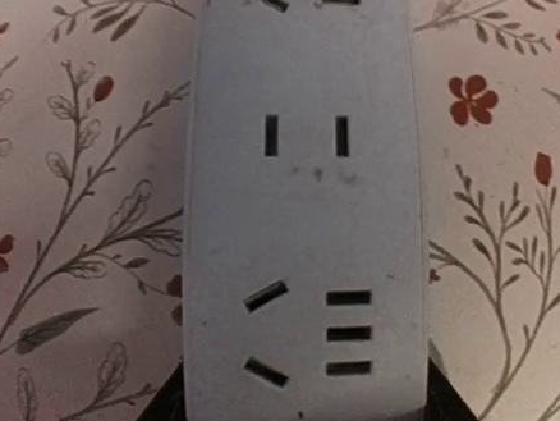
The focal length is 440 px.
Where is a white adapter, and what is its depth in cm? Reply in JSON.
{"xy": [306, 282], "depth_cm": 7.1}
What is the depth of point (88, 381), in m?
0.094
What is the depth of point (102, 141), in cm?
11.2
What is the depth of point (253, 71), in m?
0.078
